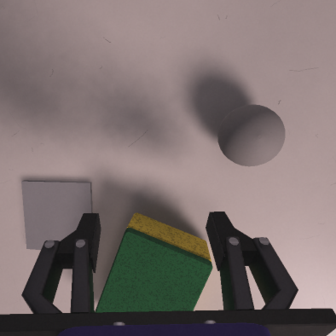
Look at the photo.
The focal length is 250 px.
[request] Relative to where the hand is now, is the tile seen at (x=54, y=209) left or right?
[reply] left
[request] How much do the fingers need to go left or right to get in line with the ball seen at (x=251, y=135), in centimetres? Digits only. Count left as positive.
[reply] -5.6
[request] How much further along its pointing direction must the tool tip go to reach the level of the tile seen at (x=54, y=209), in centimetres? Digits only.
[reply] 4.8
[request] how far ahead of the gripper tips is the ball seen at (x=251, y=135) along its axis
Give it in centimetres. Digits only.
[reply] 2.7
